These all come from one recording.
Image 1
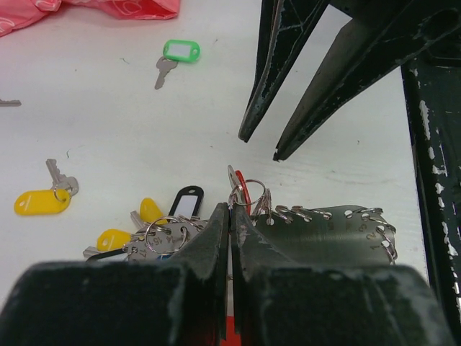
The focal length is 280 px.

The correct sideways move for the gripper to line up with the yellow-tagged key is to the left.
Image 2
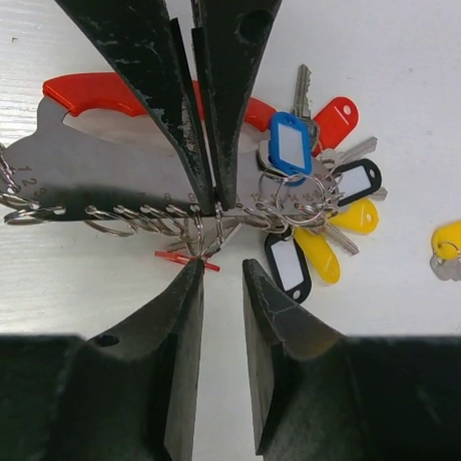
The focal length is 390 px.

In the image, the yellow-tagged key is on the right.
